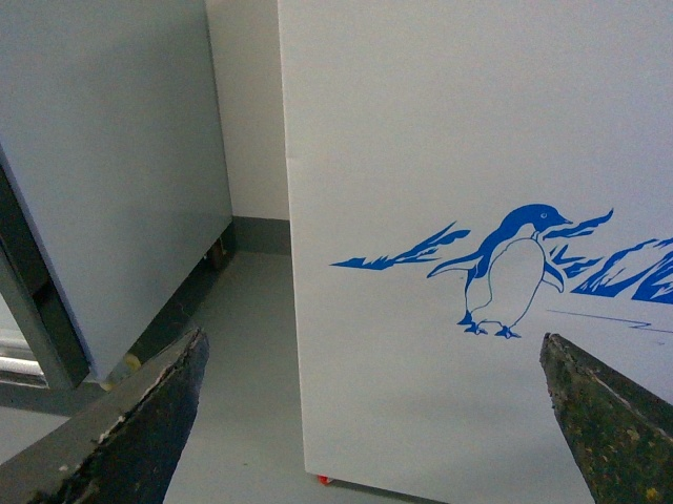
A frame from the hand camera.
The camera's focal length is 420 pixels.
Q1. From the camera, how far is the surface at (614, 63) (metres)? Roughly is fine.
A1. Its depth is about 0.26 m.

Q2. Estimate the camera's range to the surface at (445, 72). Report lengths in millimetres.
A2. It's roughly 283 mm from the lens.

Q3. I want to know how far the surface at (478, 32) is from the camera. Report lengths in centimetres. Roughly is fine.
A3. Roughly 27 cm.

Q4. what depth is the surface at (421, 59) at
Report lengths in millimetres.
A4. Roughly 282 mm.

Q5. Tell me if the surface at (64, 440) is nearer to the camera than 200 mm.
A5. yes

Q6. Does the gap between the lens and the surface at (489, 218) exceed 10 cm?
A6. yes

